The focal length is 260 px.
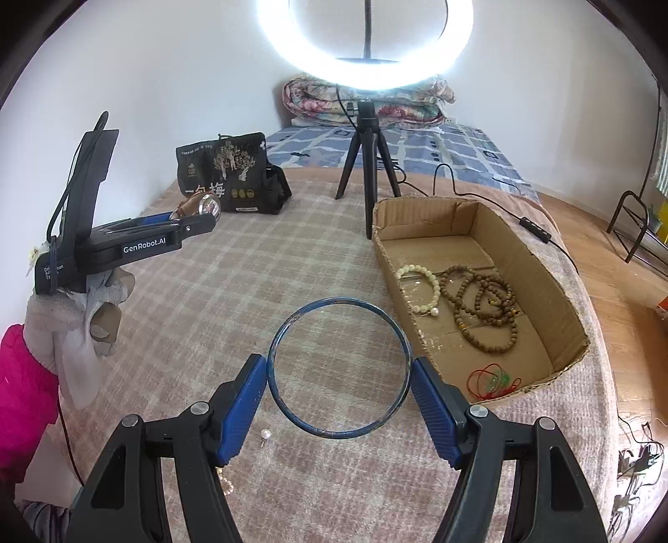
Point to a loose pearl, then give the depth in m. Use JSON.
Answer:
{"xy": [265, 434], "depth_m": 0.186}

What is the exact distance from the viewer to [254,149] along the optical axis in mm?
355

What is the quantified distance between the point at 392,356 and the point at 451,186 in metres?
0.415

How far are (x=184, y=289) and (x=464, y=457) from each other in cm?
36.0

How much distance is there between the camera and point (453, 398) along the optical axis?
76 mm

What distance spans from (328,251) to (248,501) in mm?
305

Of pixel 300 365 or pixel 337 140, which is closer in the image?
pixel 300 365

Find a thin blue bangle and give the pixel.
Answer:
[338,367]

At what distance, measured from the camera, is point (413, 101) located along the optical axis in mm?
820

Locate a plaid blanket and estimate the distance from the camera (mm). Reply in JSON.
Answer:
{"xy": [292, 267], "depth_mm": 327}

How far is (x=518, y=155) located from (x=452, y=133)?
0.663m

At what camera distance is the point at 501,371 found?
0.655 ft

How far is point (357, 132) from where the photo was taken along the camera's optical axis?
0.324m

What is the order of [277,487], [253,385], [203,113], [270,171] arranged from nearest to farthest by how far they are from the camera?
[253,385]
[277,487]
[270,171]
[203,113]

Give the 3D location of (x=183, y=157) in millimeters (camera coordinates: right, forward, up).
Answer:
(-308, 400, 267)

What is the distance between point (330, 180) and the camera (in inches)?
19.82

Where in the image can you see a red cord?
(492, 380)

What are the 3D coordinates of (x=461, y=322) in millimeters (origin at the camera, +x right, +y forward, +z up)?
(129, 239, -33)

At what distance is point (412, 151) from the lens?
0.707m

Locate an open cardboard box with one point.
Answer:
(572,330)

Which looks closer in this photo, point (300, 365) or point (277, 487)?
point (277, 487)

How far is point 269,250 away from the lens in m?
0.355

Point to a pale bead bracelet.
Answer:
(421,288)
